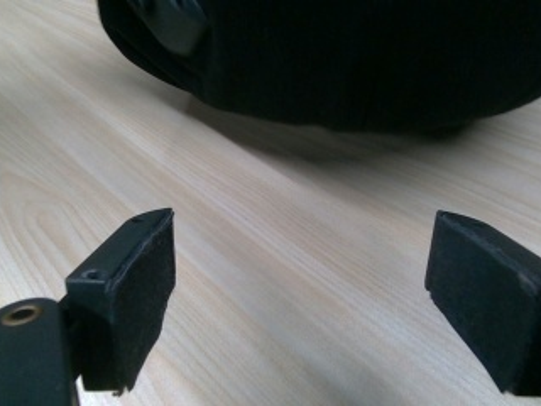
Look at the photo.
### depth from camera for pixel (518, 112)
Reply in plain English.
The camera is separated from pixel (518, 112) by 0.207 m.

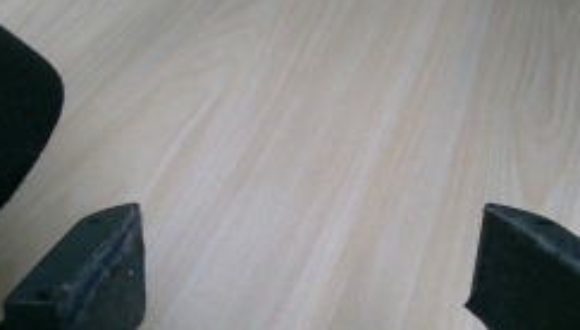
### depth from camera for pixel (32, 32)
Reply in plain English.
The camera is separated from pixel (32, 32) by 0.317 m.

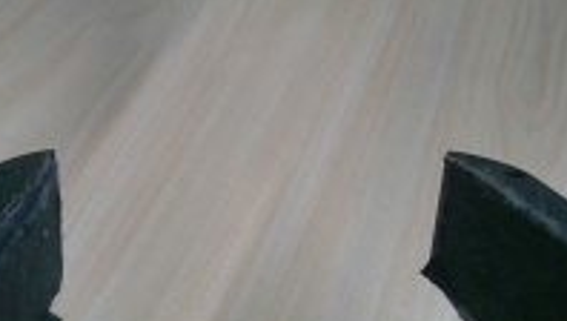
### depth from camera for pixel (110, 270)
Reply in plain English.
The camera is separated from pixel (110, 270) by 0.198 m.

